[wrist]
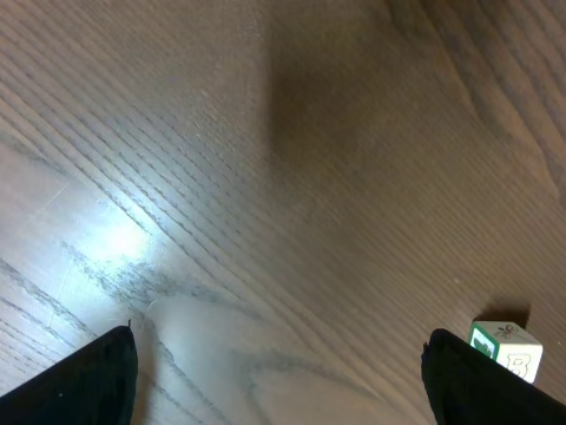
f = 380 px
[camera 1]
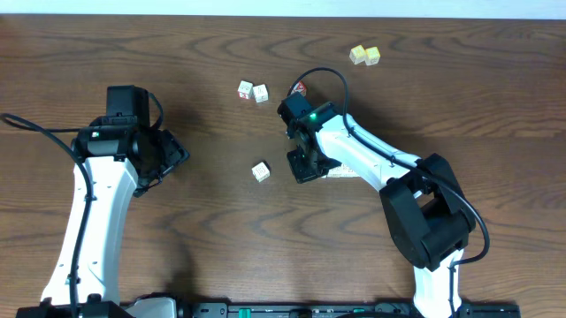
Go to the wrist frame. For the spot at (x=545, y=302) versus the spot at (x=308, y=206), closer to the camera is the spot at (x=308, y=206).
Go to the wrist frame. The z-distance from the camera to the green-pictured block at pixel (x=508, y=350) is 24 cm.
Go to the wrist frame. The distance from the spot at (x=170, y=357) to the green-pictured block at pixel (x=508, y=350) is 21 cm.
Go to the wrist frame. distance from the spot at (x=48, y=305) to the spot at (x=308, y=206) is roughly 17 cm
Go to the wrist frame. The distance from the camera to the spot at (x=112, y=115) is 21 cm.
